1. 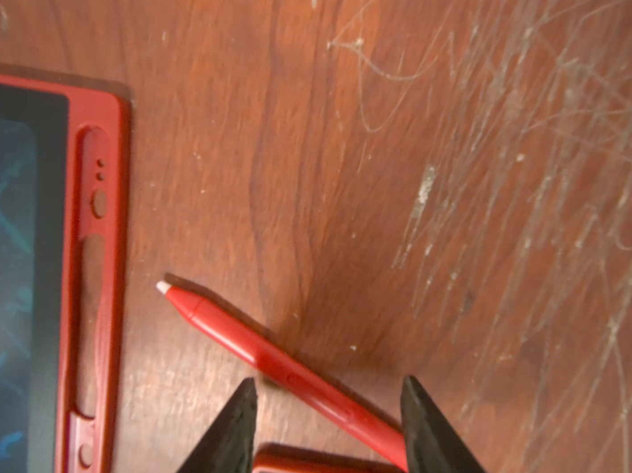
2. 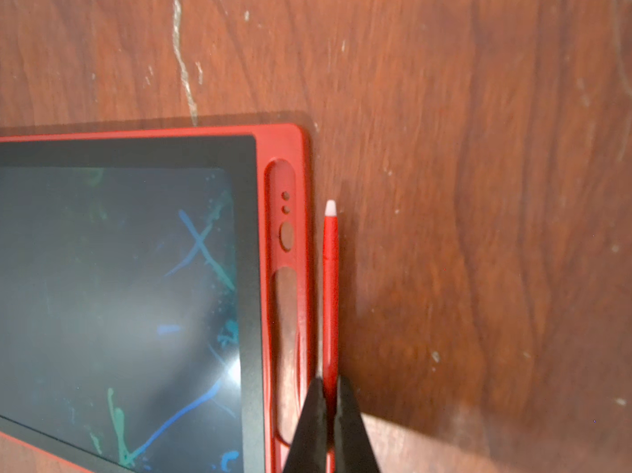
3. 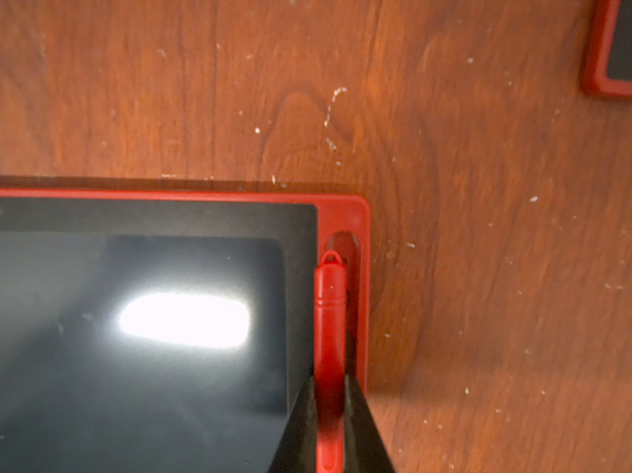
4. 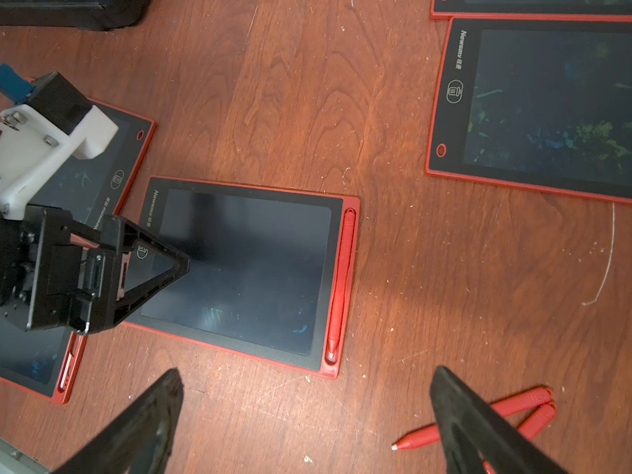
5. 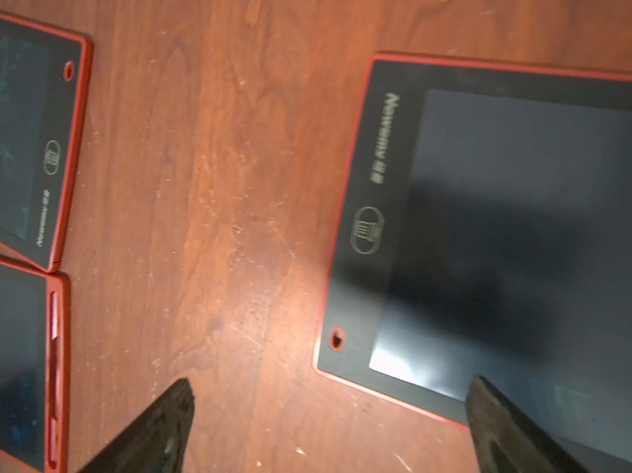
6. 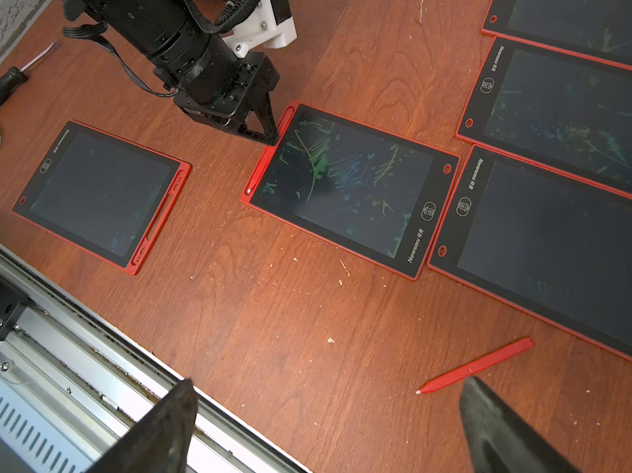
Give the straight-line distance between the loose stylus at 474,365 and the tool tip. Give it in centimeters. Around 23.6 centimetres to the loose stylus at 474,365.
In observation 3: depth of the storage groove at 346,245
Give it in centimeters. Estimated at 8.8 centimetres.
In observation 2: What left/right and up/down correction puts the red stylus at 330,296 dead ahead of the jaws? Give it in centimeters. You'd go 0.2 centimetres left and 3.3 centimetres up.
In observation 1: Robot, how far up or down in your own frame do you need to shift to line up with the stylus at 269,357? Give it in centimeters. About 0.9 centimetres up.
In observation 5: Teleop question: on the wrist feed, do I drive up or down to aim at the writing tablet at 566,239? The gripper should go up.
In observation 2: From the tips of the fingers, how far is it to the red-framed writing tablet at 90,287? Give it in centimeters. 10.4 centimetres, roughly.
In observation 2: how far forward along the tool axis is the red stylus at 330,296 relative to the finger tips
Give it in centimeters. Around 0.5 centimetres to go.
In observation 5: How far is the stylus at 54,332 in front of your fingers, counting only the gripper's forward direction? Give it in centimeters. 8.5 centimetres more.
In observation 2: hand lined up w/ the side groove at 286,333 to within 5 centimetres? yes
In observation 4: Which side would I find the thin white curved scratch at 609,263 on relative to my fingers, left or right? Should be right.
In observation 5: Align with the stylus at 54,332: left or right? From what I can see, left.
